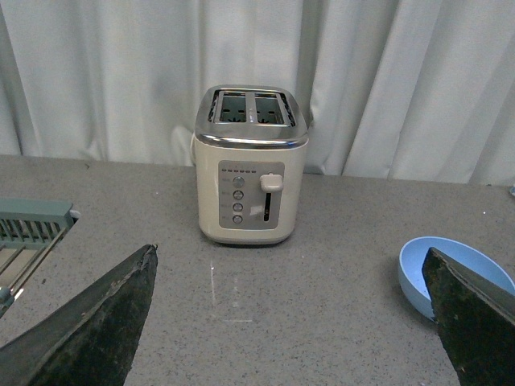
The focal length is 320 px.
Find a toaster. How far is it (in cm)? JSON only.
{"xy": [249, 140], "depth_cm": 39.2}
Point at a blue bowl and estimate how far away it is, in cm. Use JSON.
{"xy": [414, 252], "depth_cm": 44.8}
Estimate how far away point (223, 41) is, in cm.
56.9
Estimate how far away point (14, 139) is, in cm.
69.0
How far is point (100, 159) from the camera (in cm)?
71.9
